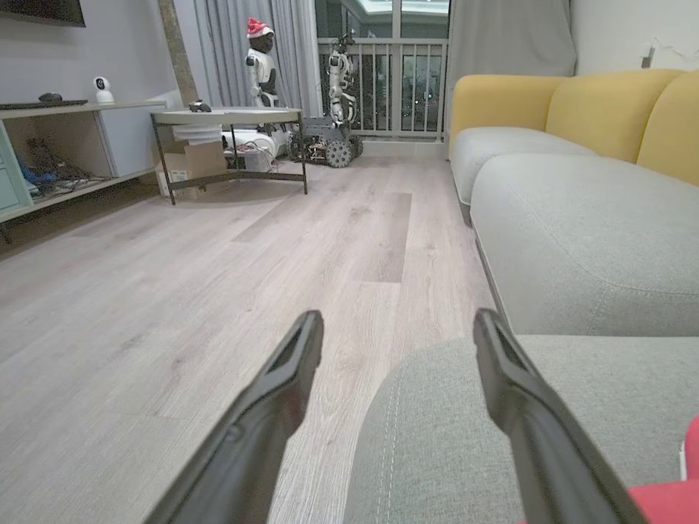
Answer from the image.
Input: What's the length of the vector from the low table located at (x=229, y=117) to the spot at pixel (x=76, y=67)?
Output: About 0.90 meters apart.
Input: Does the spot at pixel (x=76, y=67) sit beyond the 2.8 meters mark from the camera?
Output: no
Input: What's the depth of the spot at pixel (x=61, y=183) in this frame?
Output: Approximately 1.84 meters.
